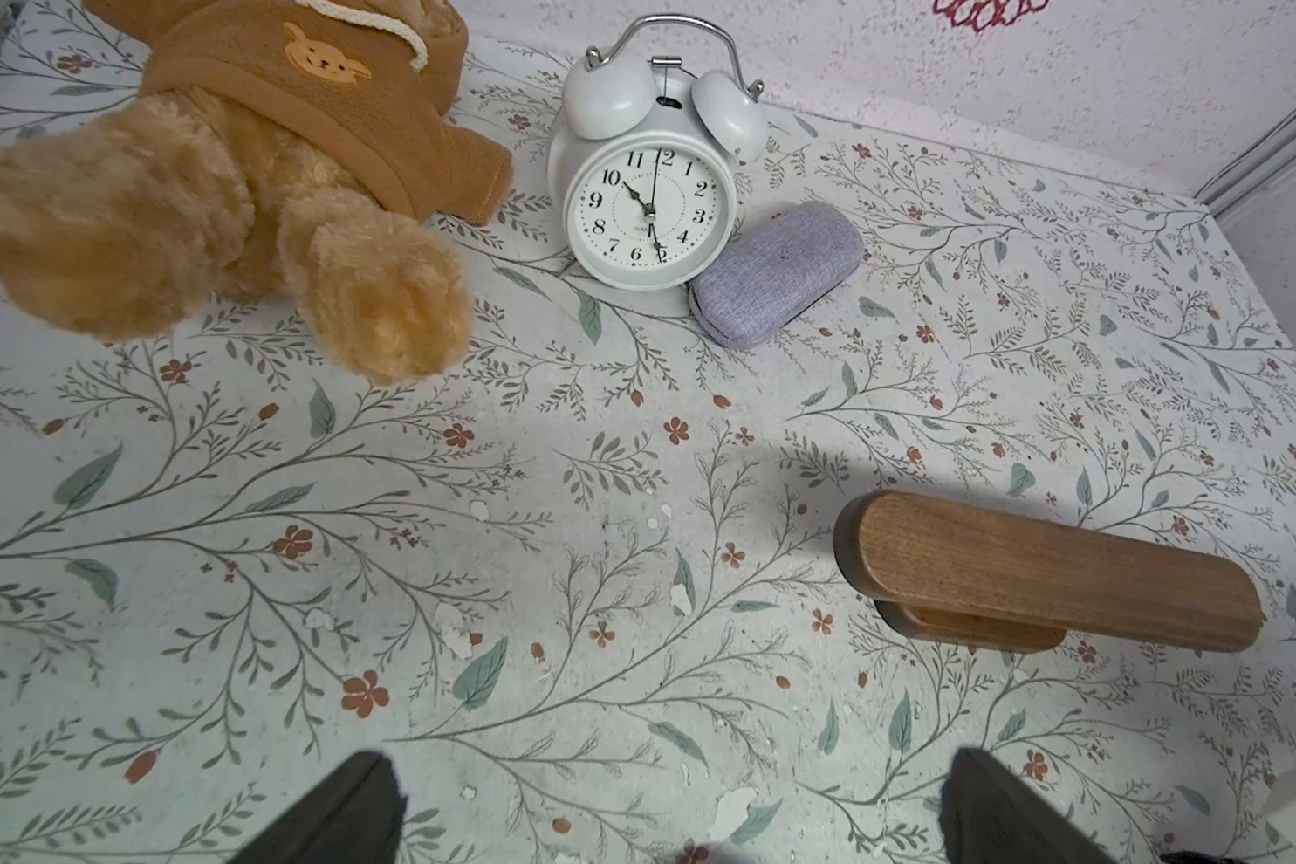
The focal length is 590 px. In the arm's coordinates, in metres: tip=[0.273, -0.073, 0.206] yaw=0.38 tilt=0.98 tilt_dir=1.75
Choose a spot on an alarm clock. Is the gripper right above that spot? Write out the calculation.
Alarm clock: pixel (651, 136)
Spot straight below the gripper: (562, 778)
Error right in the image: about 0.009 m
Error up in the image: about 0.265 m
Image right, in the arm's axes = (cos(yaw), sin(yaw)) = (cos(0.38), sin(0.38)) = (0.929, 0.371)
Image up, in the arm's axes = (-sin(yaw), cos(yaw)) = (-0.371, 0.929)
Move = error right * image right + error up * image up = 0.009 * (0.929, 0.371) + 0.265 * (-0.371, 0.929) = (-0.090, 0.250) m
Target = tip + move = (0.273, -0.073) + (-0.090, 0.250) = (0.183, 0.177) m
Length of the move = sqrt((-0.090)^2 + 0.250^2) = 0.266 m
Lined up (within 0.02 m)? 0.266 >= 0.02, so no
